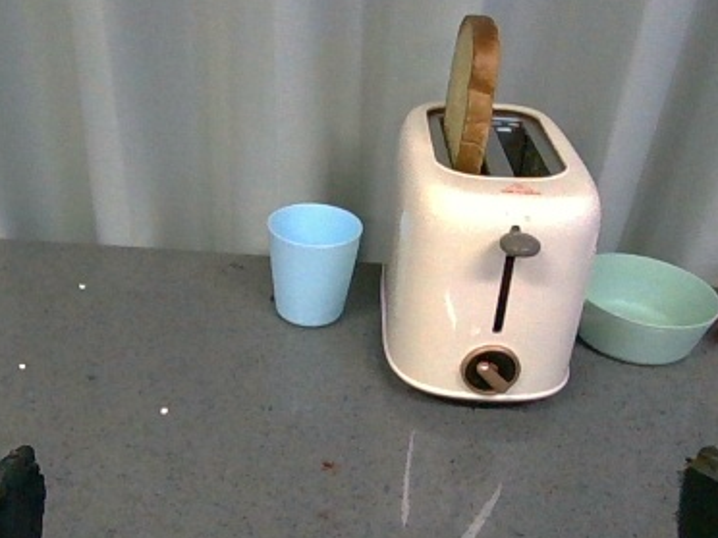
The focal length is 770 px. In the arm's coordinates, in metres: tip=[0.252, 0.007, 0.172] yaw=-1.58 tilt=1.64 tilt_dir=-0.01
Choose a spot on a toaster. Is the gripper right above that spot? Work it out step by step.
Toaster: at (493, 245)
Going straight down, the gripper lands: below the image
Error right in the image: about 0.124 m
Error up in the image: about 0.376 m
Image right, in the arm's axes = (cos(yaw), sin(yaw)) = (cos(-1.58), sin(-1.58)) = (-0.009, -1.000)
Image up, in the arm's axes = (-sin(yaw), cos(yaw)) = (1.000, -0.009)
Move = error right * image right + error up * image up = 0.124 * (-0.009, -1.000) + 0.376 * (1.000, -0.009) = (0.375, -0.127) m
Goal = tip + move = (0.252, 0.007) + (0.375, -0.127) = (0.627, -0.120) m
Distance to move = sqrt(0.375^2 + (-0.127)^2) = 0.396 m
Lined up (within 0.02 m)? 0.396 >= 0.02, so no
